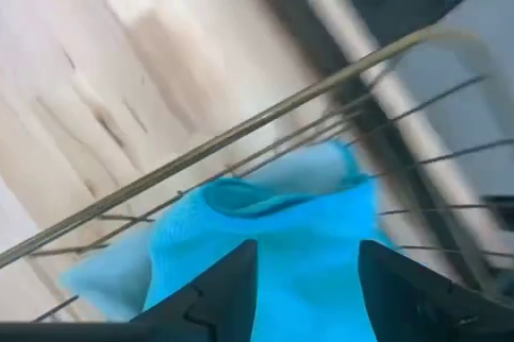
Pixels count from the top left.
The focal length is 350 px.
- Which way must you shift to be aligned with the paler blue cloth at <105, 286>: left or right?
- Left
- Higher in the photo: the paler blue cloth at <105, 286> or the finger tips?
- The finger tips
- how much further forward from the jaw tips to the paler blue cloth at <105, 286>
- Approx. 1.7in
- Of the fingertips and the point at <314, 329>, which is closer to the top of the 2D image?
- The fingertips
